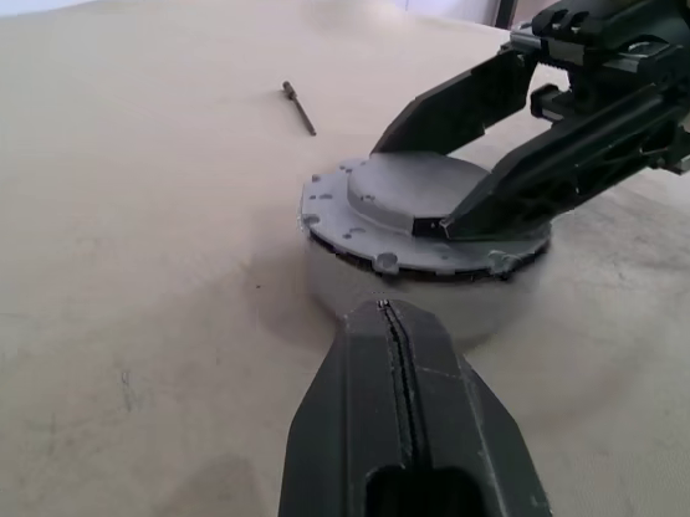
Input: I need to know if the thin dark pin at [300, 108] is closer than 20 centimetres to the camera. Return a boolean.
Output: false
Input: Which has the lower depth value, the motor housing at [417, 286] or the spot at [453, 88]?
Output: the motor housing at [417, 286]
Input: which is nearer, the spot at [287, 124] or the spot at [602, 352]
Output: the spot at [602, 352]
Input: In terms of distance from the camera, does the spot at [175, 290] exceed the spot at [189, 369]? Return a boolean.
Output: true
Input: How far does the spot at [239, 225] lie from the point of view of this shot? Give it in cm. Roughly is fine.
Output: 19 centimetres
Input: What's the depth to the spot at [424, 117]? Give it in cm. Roughly is fine.
Output: 20 centimetres
